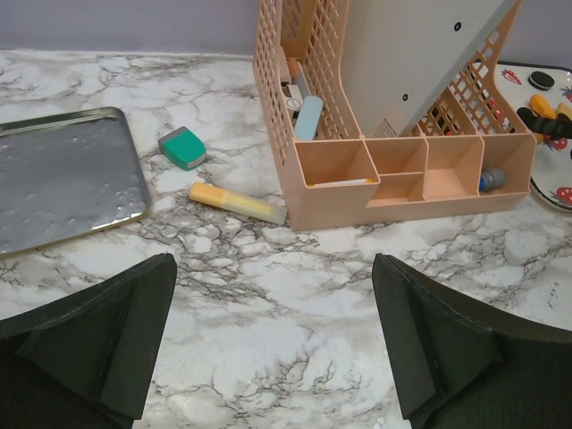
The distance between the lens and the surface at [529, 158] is 18.1 inches.
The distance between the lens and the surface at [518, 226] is 19.1 inches.
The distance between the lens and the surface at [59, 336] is 2.9 inches.
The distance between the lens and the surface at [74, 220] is 15.2 inches.
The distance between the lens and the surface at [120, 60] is 21.3 inches.
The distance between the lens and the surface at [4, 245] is 14.2 inches.
